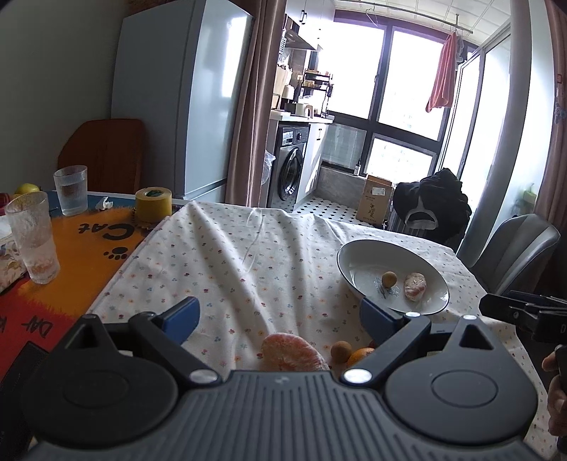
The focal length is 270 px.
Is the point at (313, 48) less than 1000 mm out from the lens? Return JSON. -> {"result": false}
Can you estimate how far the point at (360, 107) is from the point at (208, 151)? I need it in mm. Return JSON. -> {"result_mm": 2175}
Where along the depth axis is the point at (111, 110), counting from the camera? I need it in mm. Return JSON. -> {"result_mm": 976}
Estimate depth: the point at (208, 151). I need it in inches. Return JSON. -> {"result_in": 42.5}
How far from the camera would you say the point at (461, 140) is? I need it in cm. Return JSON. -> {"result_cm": 165.9}
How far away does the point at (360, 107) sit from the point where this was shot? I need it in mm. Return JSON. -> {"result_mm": 2562}
